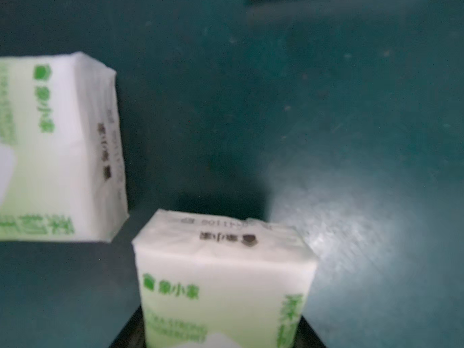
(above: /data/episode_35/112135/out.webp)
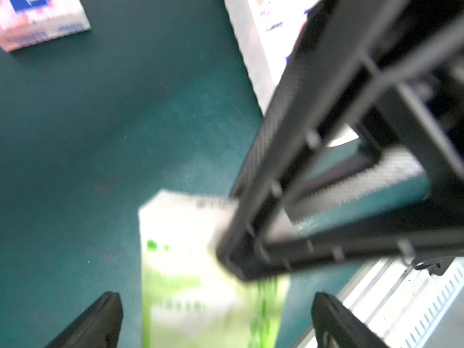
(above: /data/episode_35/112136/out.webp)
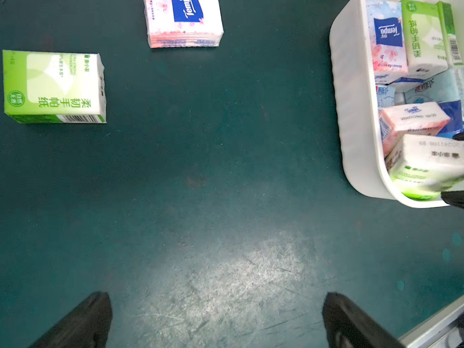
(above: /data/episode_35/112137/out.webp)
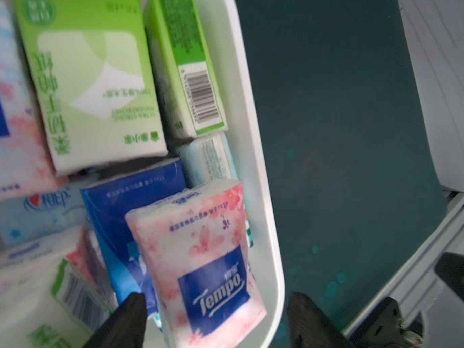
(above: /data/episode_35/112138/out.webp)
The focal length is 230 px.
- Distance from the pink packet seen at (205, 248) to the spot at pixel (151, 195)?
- 3.9 cm.
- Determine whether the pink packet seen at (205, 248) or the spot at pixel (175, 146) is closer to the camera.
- The pink packet seen at (205, 248).
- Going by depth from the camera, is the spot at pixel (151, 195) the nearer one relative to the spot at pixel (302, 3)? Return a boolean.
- True
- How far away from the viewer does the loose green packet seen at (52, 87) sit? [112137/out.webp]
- 18.0 cm.
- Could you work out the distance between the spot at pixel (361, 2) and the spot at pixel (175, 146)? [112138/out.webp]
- 25.0 cm.
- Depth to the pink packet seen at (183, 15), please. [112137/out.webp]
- 21.6 cm.
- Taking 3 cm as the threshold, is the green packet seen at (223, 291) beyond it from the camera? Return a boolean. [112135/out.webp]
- True
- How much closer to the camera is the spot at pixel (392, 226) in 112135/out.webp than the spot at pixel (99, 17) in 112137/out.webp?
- 12.2 cm.
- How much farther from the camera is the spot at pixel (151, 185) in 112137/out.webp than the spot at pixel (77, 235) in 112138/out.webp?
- 11.1 cm.
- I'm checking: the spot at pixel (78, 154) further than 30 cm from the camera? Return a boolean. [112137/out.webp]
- False
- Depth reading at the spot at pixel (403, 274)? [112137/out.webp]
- 29.8 cm.
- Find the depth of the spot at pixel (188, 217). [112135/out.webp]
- 7.2 cm.
